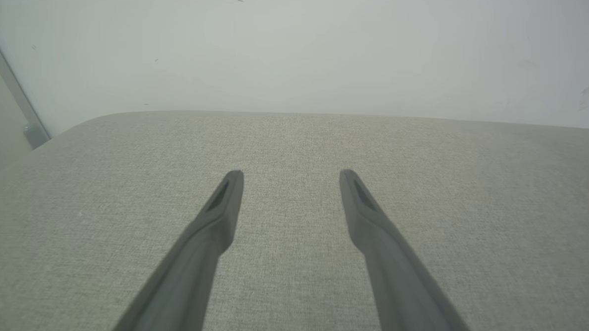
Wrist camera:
How far into the scene is pixel 288,20, counting from the camera?
~49.9 centimeters.
How far apart, point to point, are pixel 392,167 and pixel 78,174?
~36.0 centimeters.
Next: pixel 505,86 or pixel 392,167, which is closer to the camera?
Pixel 392,167.
Tell me how much more distant pixel 68,2 is than pixel 78,174.
~21.8 centimeters.
Distance of pixel 281,40 from the lens?
~52.3 centimeters.
From the camera's point of view, is pixel 207,21 more than 30 centimeters away?
Yes.
Pixel 68,2 is how far from pixel 288,20?
~47.7 centimeters.
